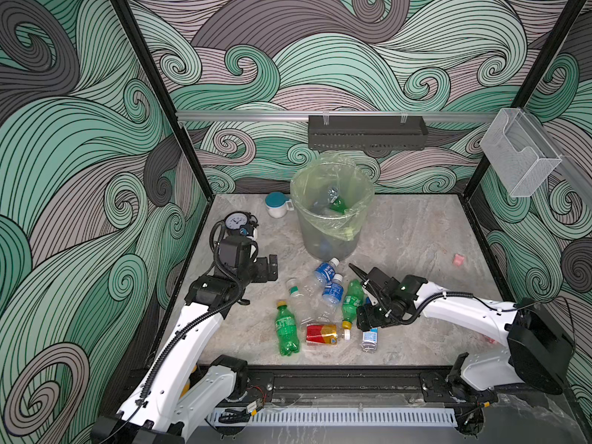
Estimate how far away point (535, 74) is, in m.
0.845
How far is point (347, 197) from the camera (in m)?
1.019
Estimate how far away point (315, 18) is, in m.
0.756
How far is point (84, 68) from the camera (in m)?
0.632
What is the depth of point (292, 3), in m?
0.737
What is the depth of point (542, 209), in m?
0.853
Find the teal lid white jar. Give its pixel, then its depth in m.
(277, 205), 1.093 m
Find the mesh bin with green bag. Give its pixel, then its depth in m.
(334, 236), 0.845 m
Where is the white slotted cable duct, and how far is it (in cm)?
(260, 418), 70.9 cm
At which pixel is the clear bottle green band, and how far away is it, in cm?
(302, 306), 89.4 cm
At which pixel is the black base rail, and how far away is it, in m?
(299, 385), 0.765 m
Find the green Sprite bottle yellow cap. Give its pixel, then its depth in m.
(287, 338), 0.784 m
